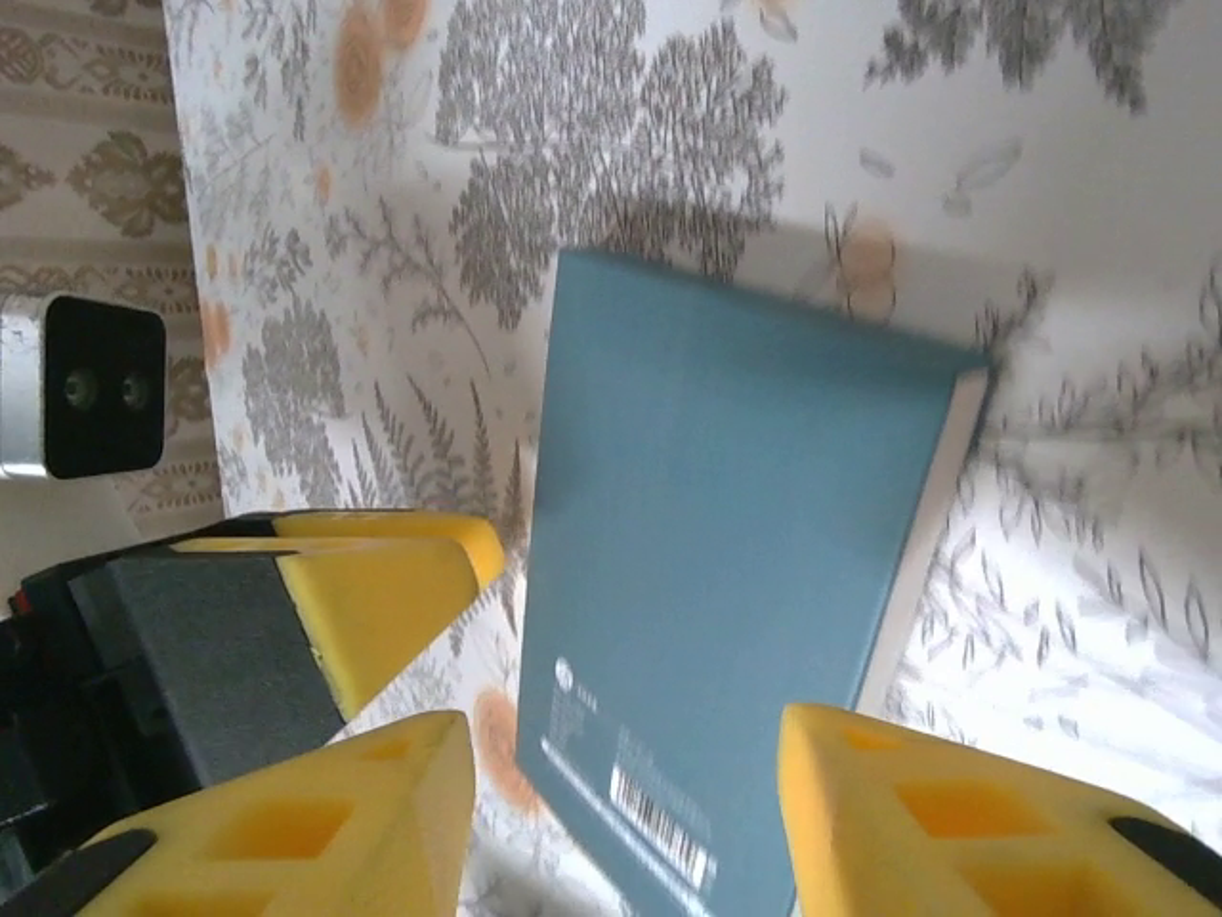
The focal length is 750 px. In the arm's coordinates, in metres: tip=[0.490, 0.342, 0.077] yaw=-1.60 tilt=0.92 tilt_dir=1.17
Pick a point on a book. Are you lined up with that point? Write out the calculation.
Book: pixel (726, 575)
Where the gripper would land if lowered straight down: (838, 646)
Error right in the image ≈ -0.024 m
Error up in the image ≈ 0.007 m
Image right, in the arm's axes = (cos(yaw), sin(yaw)) = (cos(-1.60), sin(-1.60)) = (-0.029, -1.000)
Image up, in the arm's axes = (-sin(yaw), cos(yaw)) = (1.000, -0.029)
Move = error right × image right + error up × image up = -0.024 × (-0.029, -1.000) + 0.007 × (1.000, -0.029) = (0.008, 0.024) m
Target = tip + move = (0.490, 0.342) + (0.008, 0.024) = (0.498, 0.366) m
Distance to move = √(0.008² + 0.024²) = 0.025 m
Lined up (within 0.02 m)? 0.025 ≥ 0.02, so no
